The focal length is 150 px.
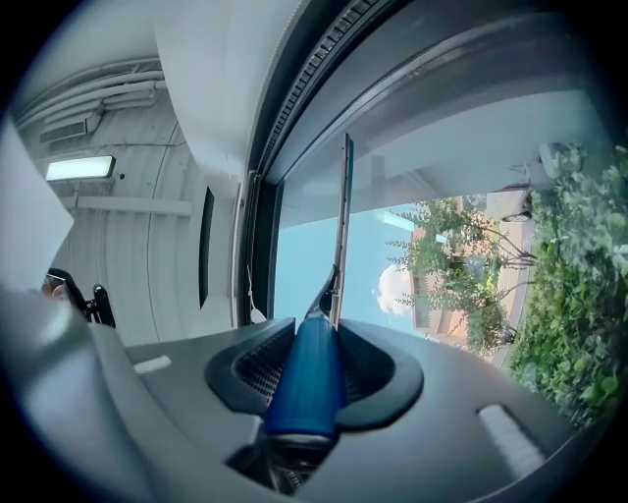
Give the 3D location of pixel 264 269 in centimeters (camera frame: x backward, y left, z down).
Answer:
(-51.3, 19.4, 7.9)

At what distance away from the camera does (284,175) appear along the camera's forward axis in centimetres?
43.5

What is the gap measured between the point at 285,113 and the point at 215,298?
1.191m

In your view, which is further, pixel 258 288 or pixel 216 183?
pixel 216 183

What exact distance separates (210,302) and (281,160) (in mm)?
1032

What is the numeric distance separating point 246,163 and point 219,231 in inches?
29.05

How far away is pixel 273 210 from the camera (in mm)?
524

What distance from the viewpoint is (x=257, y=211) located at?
474 mm

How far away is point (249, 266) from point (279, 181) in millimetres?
306

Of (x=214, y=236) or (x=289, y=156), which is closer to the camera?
(x=289, y=156)

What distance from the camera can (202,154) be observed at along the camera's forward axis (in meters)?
0.402

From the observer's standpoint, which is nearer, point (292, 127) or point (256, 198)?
point (292, 127)

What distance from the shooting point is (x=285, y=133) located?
24.5 centimetres

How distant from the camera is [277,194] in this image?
528 millimetres

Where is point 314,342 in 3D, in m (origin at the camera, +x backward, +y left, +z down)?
(-0.084, 0.003, 0.059)

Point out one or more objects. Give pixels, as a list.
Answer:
- handle (306, 378)
- blade (343, 227)

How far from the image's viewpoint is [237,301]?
1.554ft

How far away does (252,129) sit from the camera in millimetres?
292
